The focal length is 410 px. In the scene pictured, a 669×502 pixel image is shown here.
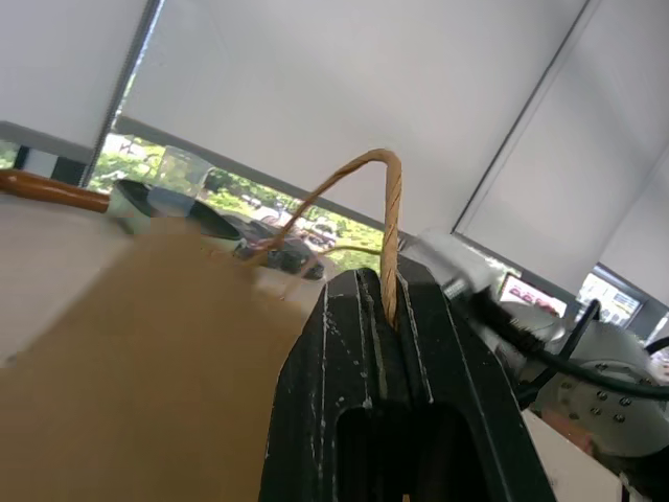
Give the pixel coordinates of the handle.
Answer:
[389,224]

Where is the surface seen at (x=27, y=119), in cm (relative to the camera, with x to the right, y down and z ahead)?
(-48.2, -20.4, 63.3)

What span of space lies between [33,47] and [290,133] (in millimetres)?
497

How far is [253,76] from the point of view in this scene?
84.8 centimetres

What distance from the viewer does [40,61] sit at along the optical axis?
24.09 inches

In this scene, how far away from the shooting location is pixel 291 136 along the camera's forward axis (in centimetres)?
96.9

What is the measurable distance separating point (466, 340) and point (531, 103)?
5.586ft

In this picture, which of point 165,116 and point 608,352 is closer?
point 608,352

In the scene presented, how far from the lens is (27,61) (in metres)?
0.604

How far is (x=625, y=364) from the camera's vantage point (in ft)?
0.831

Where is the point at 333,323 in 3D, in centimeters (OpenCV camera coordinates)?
(0.0, 1.2, 6.7)

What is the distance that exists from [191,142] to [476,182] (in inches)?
43.64

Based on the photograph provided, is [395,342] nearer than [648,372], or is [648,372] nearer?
[395,342]

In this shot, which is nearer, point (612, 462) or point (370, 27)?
point (612, 462)

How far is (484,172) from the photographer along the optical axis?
5.148ft

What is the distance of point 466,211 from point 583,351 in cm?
143.0

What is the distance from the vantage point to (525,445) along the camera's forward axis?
0.054 metres

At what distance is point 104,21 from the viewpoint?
0.640 meters
